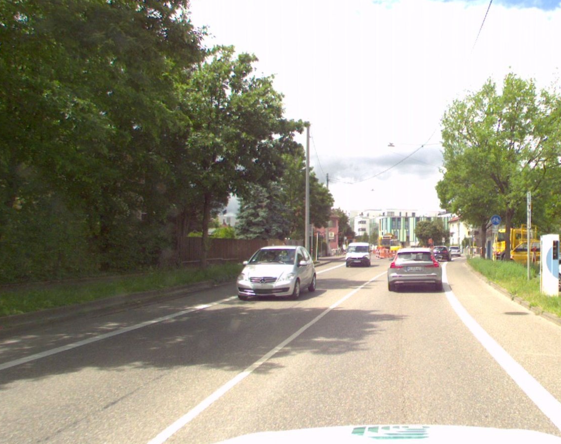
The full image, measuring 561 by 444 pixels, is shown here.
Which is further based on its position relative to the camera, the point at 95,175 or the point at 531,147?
the point at 531,147

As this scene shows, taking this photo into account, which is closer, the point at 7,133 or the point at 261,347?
the point at 261,347

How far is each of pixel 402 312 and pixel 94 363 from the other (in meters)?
6.31

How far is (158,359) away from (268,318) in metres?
3.78

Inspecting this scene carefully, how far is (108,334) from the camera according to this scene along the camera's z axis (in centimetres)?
943

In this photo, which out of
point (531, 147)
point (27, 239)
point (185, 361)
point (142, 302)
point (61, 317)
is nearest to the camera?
point (185, 361)

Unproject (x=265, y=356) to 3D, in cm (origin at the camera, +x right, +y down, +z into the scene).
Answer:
(-15, 187, 689)

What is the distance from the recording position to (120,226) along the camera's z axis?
2140 centimetres

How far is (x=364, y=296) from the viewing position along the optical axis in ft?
47.5

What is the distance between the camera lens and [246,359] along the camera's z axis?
6797 millimetres

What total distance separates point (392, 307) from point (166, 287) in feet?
24.6

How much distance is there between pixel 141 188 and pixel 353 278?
10173 mm

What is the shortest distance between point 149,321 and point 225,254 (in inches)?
786

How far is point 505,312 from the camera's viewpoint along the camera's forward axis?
9.83 meters

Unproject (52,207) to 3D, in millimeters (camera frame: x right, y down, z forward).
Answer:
(-7238, -416, 18049)

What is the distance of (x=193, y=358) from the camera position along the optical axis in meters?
7.05

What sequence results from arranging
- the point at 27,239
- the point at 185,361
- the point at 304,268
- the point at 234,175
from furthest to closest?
the point at 234,175
the point at 27,239
the point at 304,268
the point at 185,361

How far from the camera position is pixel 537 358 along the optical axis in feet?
19.1

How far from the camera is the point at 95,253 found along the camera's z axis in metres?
23.0

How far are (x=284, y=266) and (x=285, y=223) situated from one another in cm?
3116

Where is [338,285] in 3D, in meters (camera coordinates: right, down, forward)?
(2.47, 2.53, 19.34)

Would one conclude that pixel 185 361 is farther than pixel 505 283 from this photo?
No

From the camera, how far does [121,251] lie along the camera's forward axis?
71.1 feet
